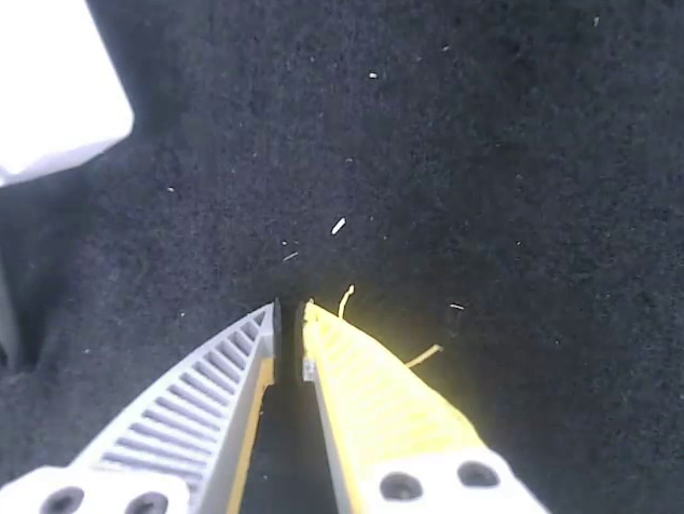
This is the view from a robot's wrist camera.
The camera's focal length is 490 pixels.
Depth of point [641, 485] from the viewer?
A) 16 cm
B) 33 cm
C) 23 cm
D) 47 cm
A)
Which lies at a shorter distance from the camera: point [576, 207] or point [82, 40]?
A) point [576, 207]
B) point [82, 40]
B)
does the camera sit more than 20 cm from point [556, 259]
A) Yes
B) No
B)
